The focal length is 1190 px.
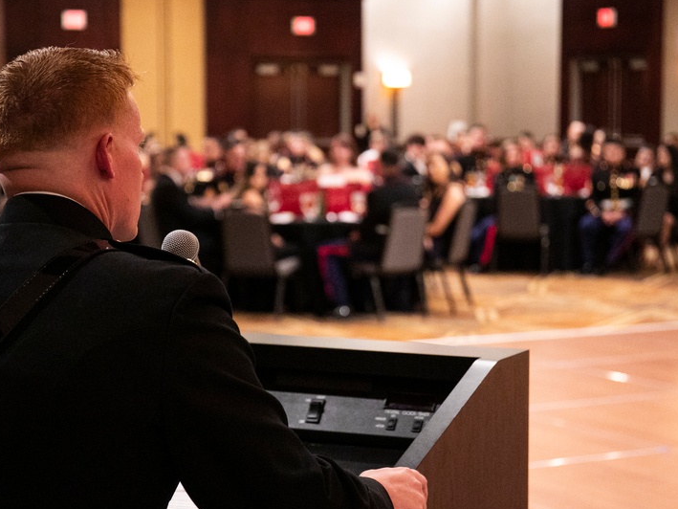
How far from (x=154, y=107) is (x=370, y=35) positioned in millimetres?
3742

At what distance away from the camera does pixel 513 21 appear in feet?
63.5

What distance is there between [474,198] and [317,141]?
6523mm

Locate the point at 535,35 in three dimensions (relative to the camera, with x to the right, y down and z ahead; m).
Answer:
(3.12, -3.48, 19.02)

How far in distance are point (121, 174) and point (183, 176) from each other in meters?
9.31

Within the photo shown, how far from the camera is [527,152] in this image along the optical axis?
14.9m

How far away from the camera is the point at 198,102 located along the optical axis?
672 inches

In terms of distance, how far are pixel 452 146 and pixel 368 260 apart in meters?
7.19

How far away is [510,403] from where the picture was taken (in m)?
1.86

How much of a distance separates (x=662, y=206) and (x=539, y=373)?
565 centimetres

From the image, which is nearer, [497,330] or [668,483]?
[668,483]

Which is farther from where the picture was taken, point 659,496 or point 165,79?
point 165,79

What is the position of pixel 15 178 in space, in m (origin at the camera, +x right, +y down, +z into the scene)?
(-0.36, -0.09, 1.32)

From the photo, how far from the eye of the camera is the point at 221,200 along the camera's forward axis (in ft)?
34.2

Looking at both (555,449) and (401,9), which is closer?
(555,449)

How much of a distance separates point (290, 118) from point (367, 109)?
1.31 metres

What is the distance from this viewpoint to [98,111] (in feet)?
4.27

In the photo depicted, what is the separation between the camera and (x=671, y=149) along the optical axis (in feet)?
47.1

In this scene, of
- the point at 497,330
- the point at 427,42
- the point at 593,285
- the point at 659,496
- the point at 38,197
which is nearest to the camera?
the point at 38,197

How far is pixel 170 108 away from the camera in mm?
16881

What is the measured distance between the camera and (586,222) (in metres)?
11.9

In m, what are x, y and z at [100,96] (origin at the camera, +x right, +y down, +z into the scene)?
(-0.26, -0.17, 1.30)

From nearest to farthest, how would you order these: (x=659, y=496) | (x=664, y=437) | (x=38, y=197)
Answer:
(x=38, y=197), (x=659, y=496), (x=664, y=437)
